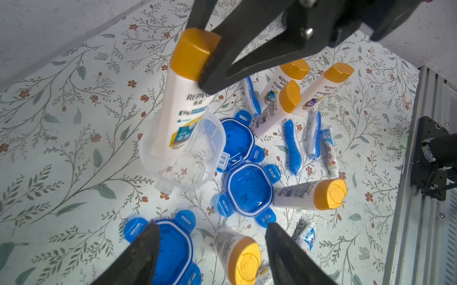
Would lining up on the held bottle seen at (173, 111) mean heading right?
no
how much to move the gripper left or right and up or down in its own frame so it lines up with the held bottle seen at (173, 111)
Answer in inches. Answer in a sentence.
Aligning the claw with the held bottle seen at (173, 111) in the gripper frame takes 1.3 in left and 2.1 in up.
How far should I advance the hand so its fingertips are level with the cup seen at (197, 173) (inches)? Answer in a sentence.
Measured along the approach axis, the fingertips are short of the cup seen at (197, 173) by 6.3 in.
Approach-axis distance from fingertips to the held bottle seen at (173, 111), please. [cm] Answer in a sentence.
Moving straight along its axis, the tool tip reaches the level of the held bottle seen at (173, 111) after 5.0 cm.
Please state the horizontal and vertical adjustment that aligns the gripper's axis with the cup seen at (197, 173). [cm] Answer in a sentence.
To center the cup seen at (197, 173) on the tool axis, the gripper moves 3.4 cm left and 8.2 cm down.
